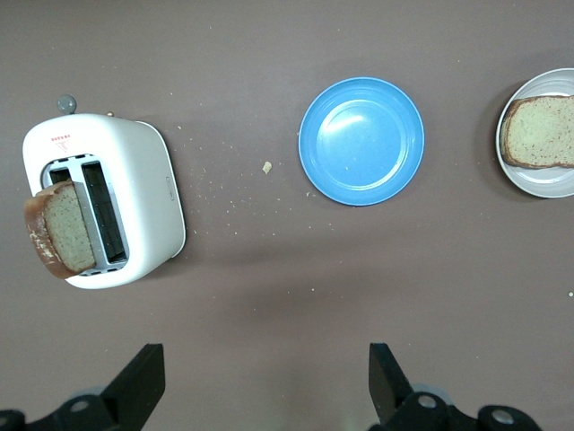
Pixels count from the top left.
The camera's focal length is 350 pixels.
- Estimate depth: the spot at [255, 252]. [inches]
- Roughly 23.9 in from the viewpoint.
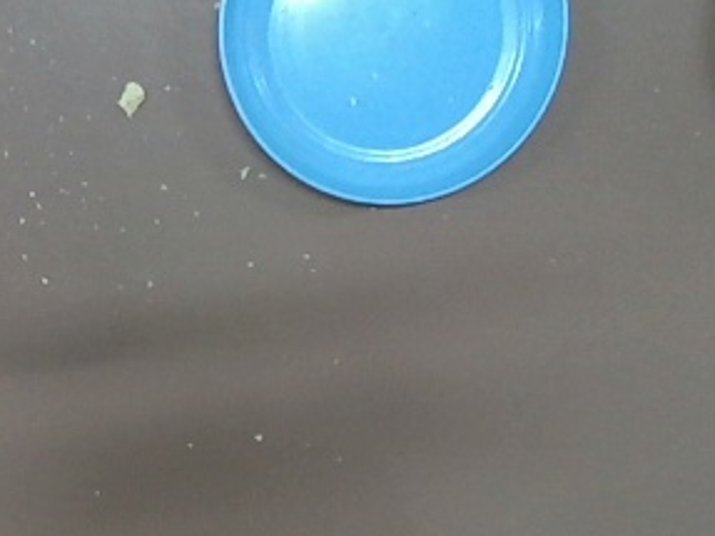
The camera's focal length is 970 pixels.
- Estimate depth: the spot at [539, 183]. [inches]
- Roughly 24.1 in from the viewpoint.
